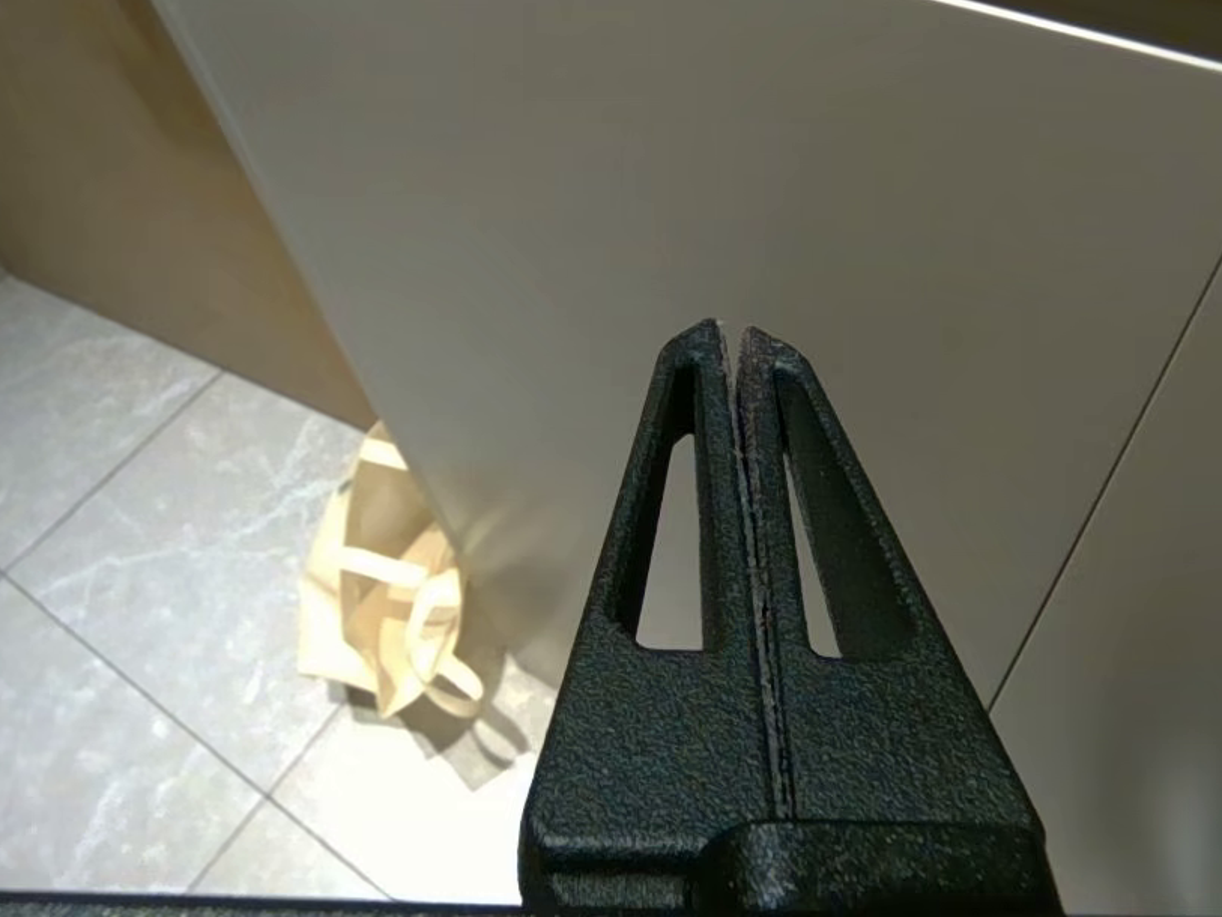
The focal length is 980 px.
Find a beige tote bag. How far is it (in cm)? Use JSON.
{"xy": [390, 585], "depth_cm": 103.3}
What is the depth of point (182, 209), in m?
1.05
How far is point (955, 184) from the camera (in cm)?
30.3
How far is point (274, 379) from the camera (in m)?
1.32
